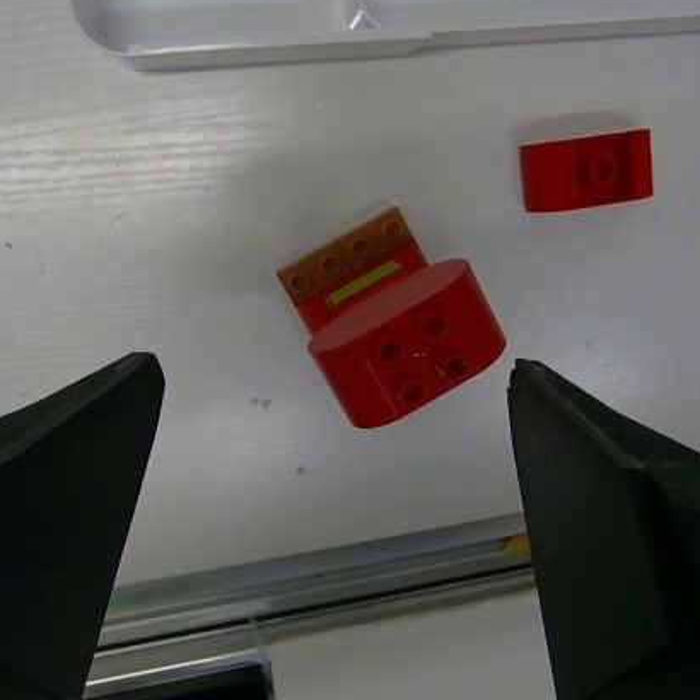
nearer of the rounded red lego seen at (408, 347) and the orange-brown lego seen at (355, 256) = rounded red lego
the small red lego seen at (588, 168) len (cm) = 6.0
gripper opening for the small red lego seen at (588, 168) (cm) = 3.3
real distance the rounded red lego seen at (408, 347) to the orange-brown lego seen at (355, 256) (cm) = 9.8
